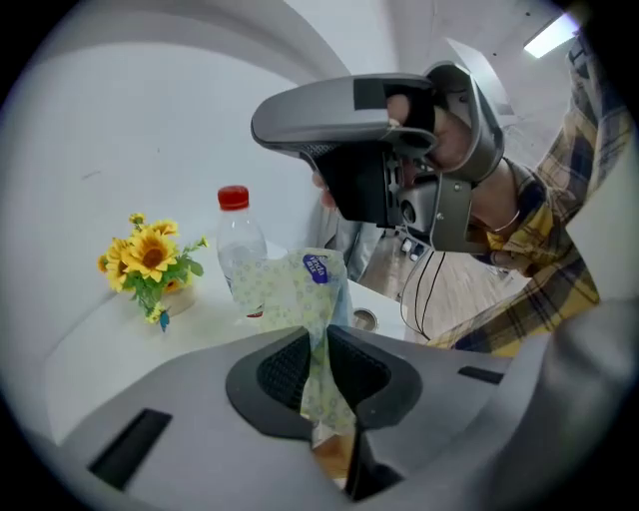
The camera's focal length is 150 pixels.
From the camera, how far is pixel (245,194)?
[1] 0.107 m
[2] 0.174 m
2
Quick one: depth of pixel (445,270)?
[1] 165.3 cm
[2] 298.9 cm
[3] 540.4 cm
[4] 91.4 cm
1
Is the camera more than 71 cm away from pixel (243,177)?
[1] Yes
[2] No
2
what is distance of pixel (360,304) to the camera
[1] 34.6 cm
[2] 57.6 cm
1
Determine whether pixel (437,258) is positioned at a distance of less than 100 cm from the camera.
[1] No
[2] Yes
1
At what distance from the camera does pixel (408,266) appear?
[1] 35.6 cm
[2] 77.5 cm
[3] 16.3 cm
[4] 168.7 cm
4
